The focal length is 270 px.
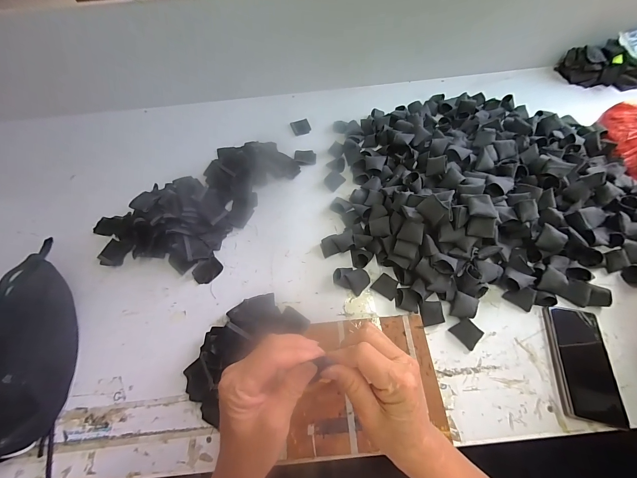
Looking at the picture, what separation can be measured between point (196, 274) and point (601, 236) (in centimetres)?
75.0

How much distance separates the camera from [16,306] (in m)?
0.469

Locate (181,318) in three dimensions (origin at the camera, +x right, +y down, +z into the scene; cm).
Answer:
(-24.5, 14.3, 49.0)

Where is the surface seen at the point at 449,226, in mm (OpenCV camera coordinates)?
(222, -22, 463)

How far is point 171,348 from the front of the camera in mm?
465

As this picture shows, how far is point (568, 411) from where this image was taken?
0.389 meters

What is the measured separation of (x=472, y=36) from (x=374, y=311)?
0.772 metres

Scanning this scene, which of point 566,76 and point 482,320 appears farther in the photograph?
point 566,76

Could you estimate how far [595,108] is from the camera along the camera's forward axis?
2.326 ft

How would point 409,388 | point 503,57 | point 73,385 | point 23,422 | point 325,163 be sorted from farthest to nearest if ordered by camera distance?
1. point 503,57
2. point 325,163
3. point 73,385
4. point 23,422
5. point 409,388

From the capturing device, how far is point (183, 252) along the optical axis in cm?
51.7

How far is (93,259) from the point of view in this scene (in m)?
0.551

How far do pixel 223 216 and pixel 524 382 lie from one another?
0.597m

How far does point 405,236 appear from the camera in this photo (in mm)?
469

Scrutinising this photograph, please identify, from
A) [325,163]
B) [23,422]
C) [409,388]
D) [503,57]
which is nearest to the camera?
[409,388]

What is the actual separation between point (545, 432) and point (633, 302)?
0.931ft

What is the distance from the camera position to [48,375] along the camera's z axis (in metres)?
0.409

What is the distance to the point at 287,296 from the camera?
1.639 ft

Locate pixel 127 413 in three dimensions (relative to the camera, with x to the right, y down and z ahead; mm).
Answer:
(-294, 269, 421)

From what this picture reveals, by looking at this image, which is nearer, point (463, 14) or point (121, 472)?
point (121, 472)

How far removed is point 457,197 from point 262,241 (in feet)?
1.269

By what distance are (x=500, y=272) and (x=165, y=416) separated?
1.943 ft

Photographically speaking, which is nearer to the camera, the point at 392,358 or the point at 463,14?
the point at 392,358
